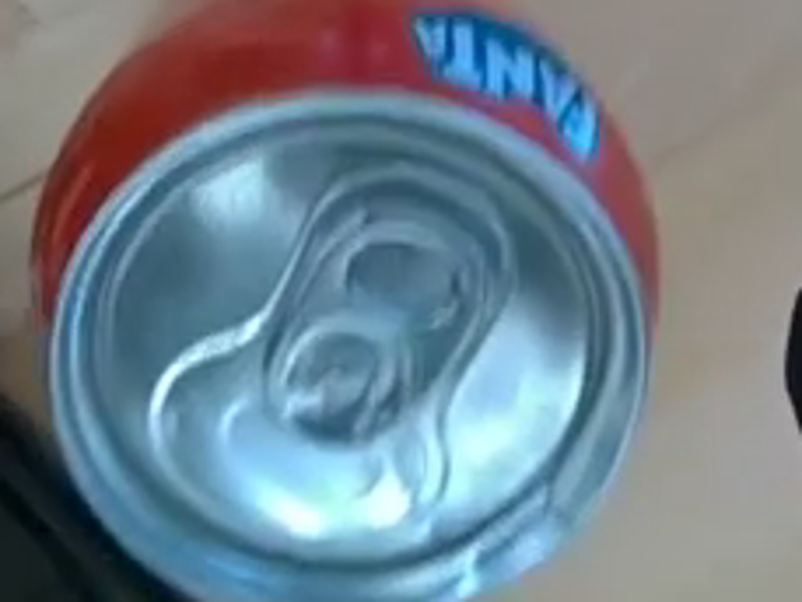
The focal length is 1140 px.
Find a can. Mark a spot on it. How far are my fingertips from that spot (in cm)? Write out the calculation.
Where the fingertips would meet: at (378, 335), depth ≈ 11.0 cm
Can: at (344, 250), depth ≈ 9.8 cm
Ahead = object depth - fingertip depth = 9.8 - 11.0 = -1.2 cm
Right of the fingertips ≈ -0.4 cm
Down from the fingertips ≈ -0.9 cm
Distance = √(ahead² + right² + down²) = √((-1.2)² + (-0.4)² + (-0.9)²) = 1.6 cm
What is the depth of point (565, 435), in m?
0.101
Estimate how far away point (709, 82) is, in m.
0.218
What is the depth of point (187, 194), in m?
0.096
